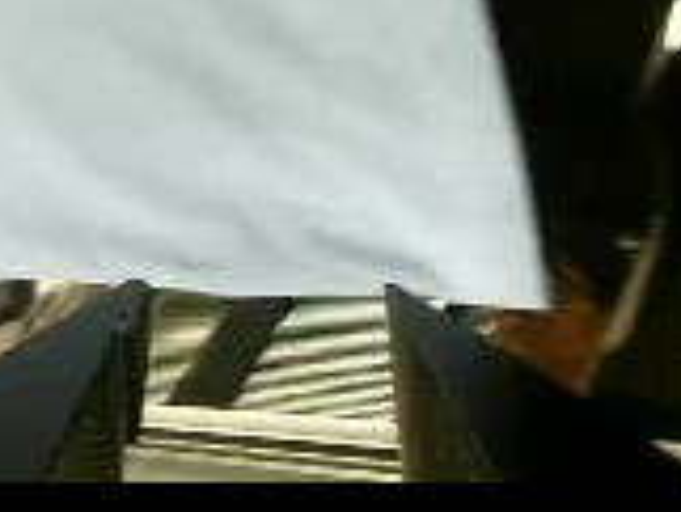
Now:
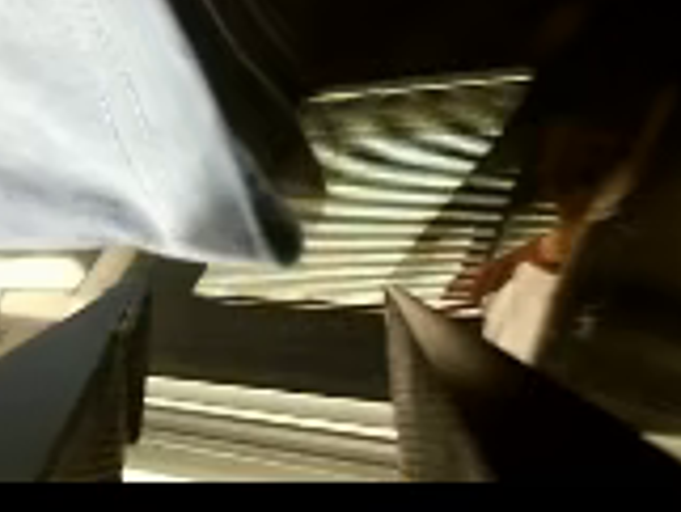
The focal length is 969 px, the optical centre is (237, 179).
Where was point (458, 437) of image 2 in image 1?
on the gripper
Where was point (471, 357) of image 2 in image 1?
on the gripper
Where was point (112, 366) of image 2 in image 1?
on the gripper
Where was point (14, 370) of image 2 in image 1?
on the gripper
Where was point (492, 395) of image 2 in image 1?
on the gripper
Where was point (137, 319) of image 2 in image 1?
on the gripper
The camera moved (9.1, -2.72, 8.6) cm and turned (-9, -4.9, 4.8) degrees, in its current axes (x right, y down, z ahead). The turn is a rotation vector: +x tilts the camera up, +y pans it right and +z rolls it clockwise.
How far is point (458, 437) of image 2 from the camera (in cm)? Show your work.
In image 1: it moves with the camera, so can't triangulate
Estimated depth ≈ 11.7 cm
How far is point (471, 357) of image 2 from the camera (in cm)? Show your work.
In image 1: it moves with the camera, so can't triangulate
Estimated depth ≈ 12.8 cm
